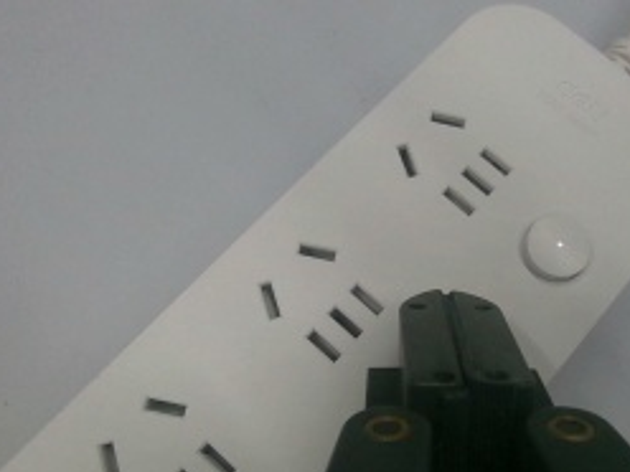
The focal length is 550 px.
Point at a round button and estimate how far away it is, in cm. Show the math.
Position in the image: (557, 247)
Edges: (524, 247), (590, 247)
Span in the image = 590 - 524 = 66 px
Actual span ≈ 1.4 cm
Distance from the camera = focal length * actual span / span in the image = 550 * 1.4 / 66 = 11.7 cm
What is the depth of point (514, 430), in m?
0.074
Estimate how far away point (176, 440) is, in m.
0.104
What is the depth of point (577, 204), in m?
0.120
